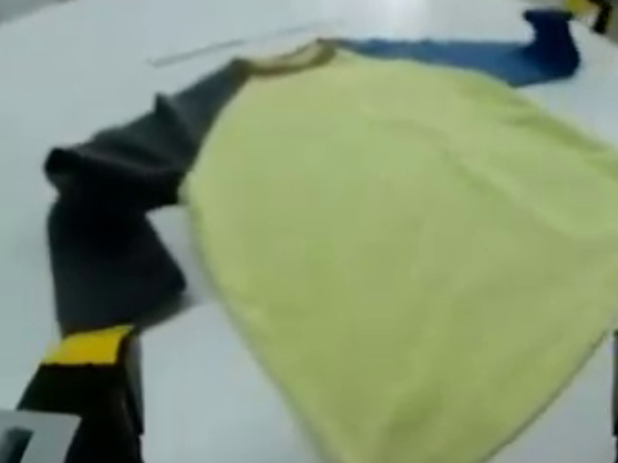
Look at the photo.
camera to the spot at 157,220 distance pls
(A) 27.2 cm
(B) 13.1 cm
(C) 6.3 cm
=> (A) 27.2 cm
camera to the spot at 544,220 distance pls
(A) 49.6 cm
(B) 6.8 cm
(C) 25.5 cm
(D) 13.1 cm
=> (C) 25.5 cm
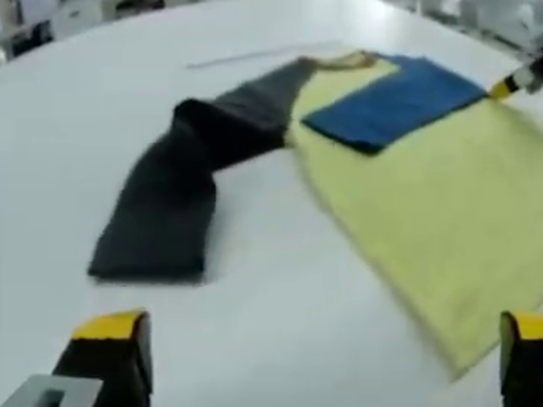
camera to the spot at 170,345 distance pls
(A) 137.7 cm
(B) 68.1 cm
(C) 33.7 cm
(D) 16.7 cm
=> (D) 16.7 cm
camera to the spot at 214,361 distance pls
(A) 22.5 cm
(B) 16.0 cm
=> (B) 16.0 cm
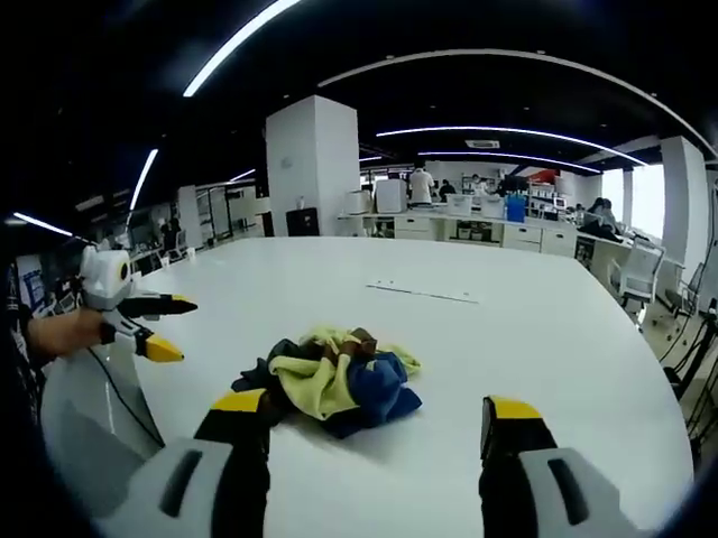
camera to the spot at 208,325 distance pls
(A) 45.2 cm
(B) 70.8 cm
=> (A) 45.2 cm
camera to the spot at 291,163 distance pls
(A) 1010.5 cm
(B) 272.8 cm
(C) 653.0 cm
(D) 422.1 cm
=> (B) 272.8 cm
